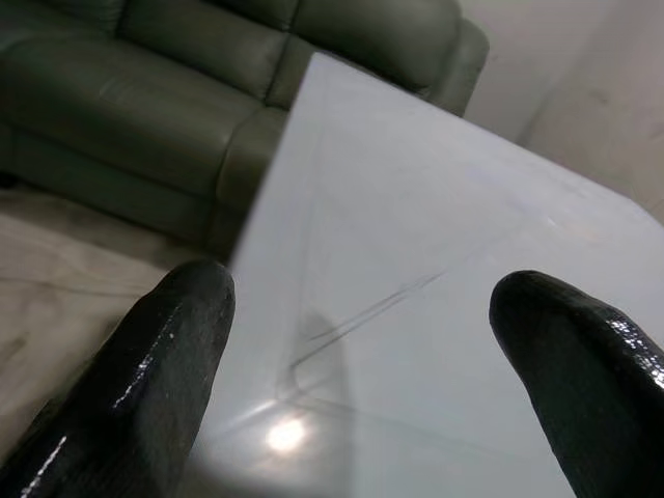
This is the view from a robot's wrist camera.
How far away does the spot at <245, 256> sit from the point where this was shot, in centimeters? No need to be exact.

about 20 centimeters

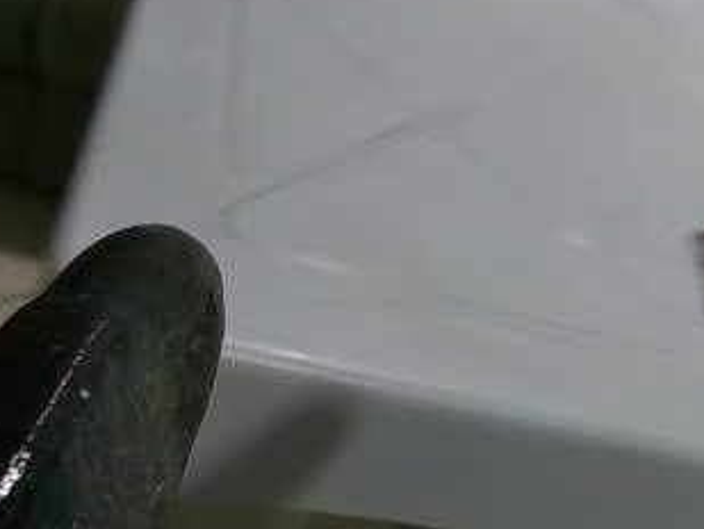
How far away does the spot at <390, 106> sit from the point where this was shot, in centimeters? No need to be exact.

about 29 centimeters

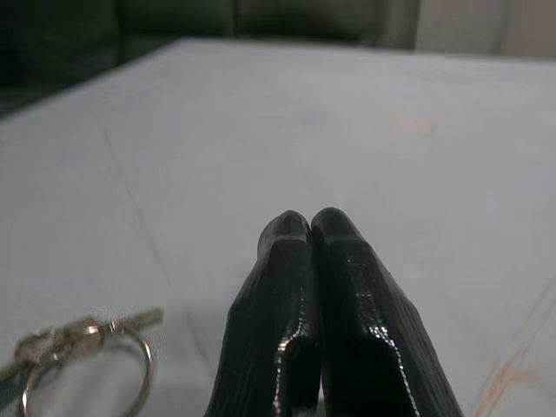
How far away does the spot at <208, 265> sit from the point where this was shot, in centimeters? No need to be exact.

about 17 centimeters

